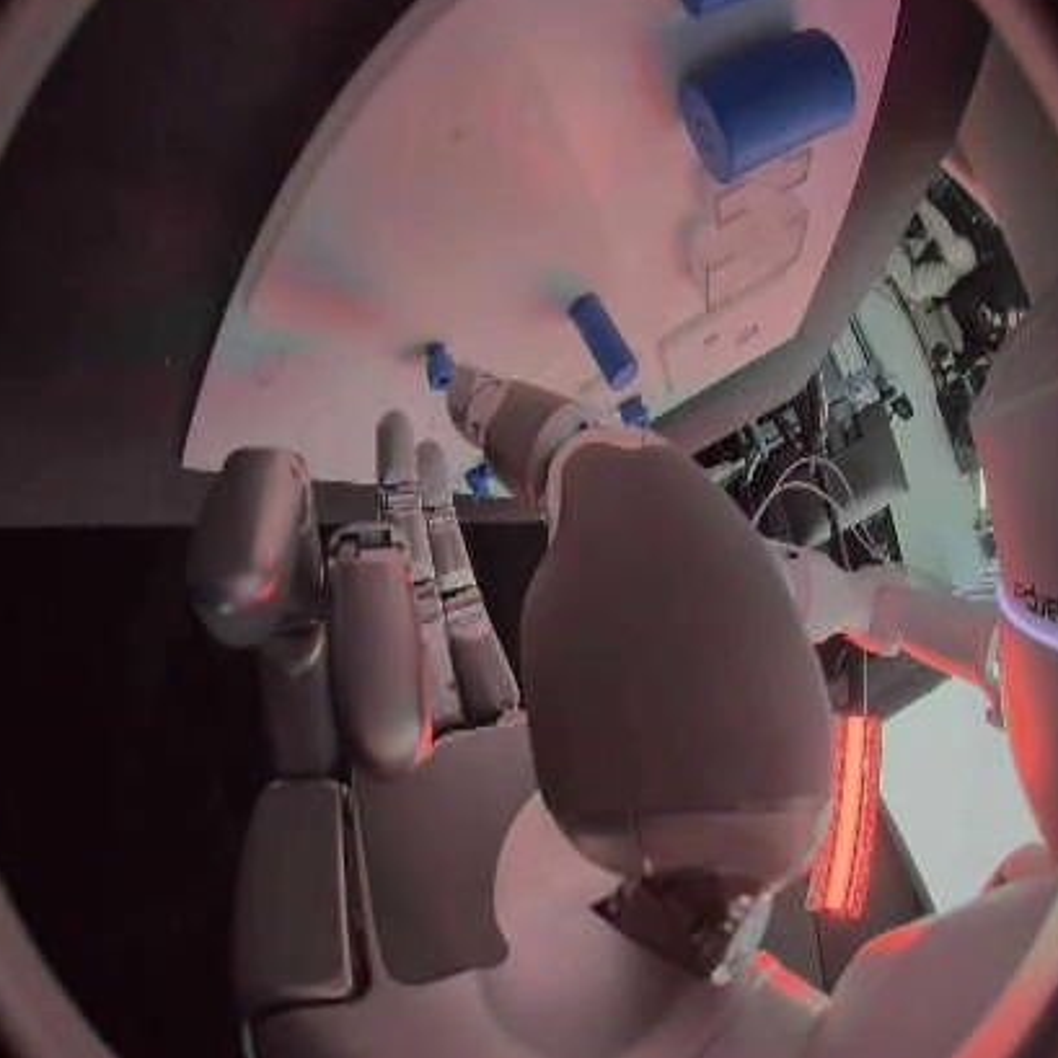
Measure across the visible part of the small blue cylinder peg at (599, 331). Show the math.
Physical size ≈ 4.3 cm
Edge pixels: (580, 296), (628, 384)
Size in pixels = √((628 − 580)² + (384 − 296)²) = 100 px
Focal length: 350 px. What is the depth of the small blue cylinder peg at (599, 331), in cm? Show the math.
Depth = focal length × physical size / size in pixels = 350 × 4.3 / 100 = 15.1 cm
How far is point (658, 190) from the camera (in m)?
0.12
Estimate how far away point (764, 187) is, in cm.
11.0
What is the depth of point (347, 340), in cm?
13.3
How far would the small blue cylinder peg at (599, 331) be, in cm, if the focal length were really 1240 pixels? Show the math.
Depth = focal length × physical size / size in pixels = 1240 × 4.3 / 100 = 53.3 cm
